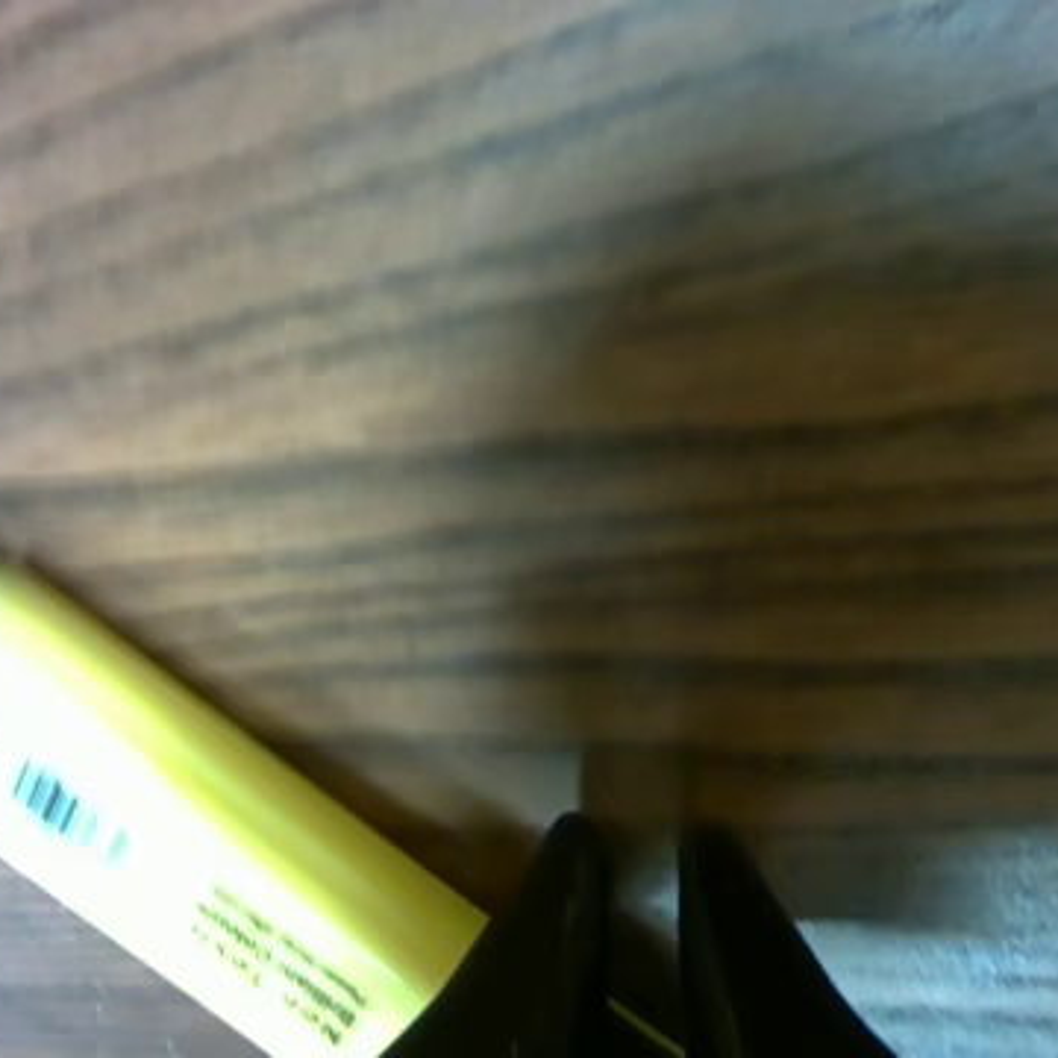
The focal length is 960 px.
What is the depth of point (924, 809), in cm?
9.1
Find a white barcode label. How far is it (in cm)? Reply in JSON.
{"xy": [45, 792], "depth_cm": 9.9}
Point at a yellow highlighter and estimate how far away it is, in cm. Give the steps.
Pixel: (36, 733)
Opposite edges: (65, 901), (209, 707)
Apparent span = √((209 - 65)² + (901 - 707)²) = 242 px
Real span ≈ 2.5 cm
Depth = focal length · real span / apparent span = 960 · 2.5 / 242 = 9.9 cm
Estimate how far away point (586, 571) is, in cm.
9.3
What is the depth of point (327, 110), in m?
0.09
